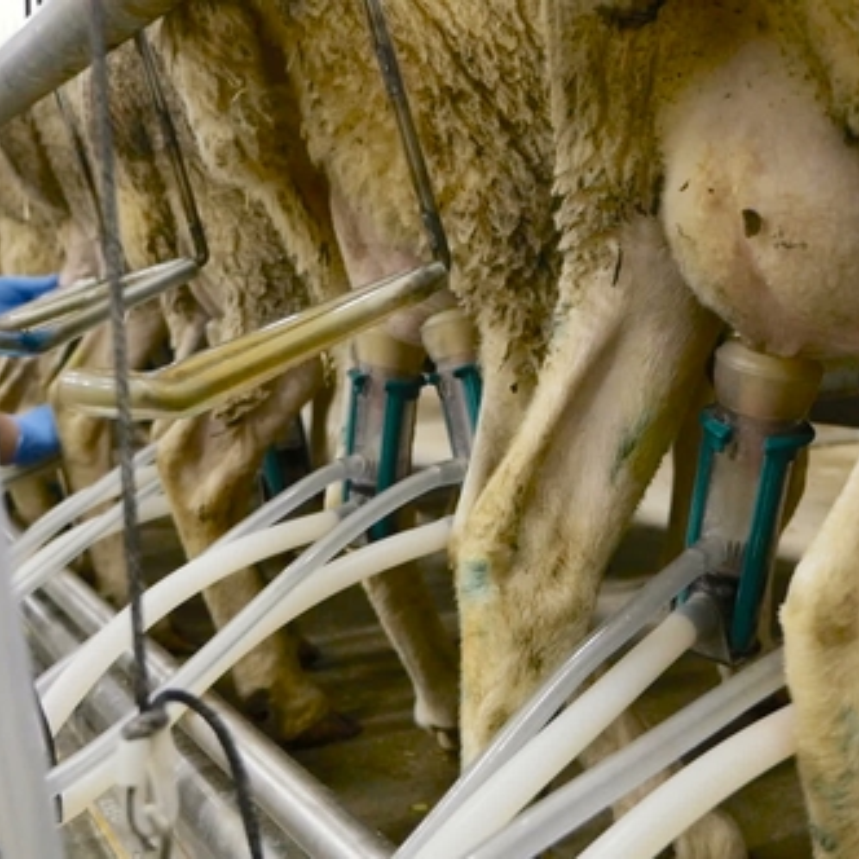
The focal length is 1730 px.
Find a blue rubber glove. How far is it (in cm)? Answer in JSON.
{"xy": [3, 293], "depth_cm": 209.1}
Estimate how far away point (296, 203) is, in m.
1.557
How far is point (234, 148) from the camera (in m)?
1.464
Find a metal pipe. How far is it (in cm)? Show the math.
Position in the image: (247, 355)
Edge pixels: (71, 407), (443, 278)
Span in the image = sqrt((443 - 71)^2 + (407 - 278)^2) = 394 px
Actual span ≈ 26.7 cm
Distance = focal length * actual span / span in the image = 1730 * 26.7 / 394 = 117.2 cm
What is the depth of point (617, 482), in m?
1.244
